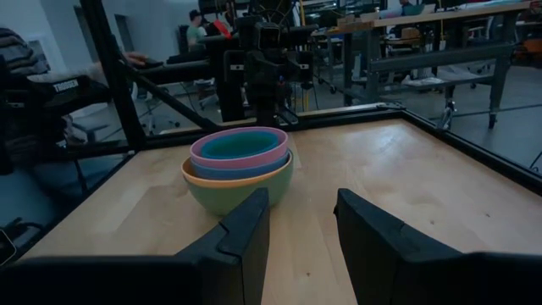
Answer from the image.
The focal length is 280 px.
How far to the left or right of where the gripper is pointing is the pink bowl at pixel (252, 161), in mm? Roughly is fine. Spell it out.
Left: thirty-seven millimetres.
So is the lime green bowl at pixel (221, 199) left of the fingers, or right of them?
Left.
how much further forward from the gripper tips to the lime green bowl at pixel (221, 199)
Use mm. Roughly is fine. Spell it out.
Two hundred twenty-four millimetres.
remaining gripper advance to the pink bowl at pixel (252, 161), in mm? Roughly is fine. Spell it out.
Two hundred thirty-nine millimetres.
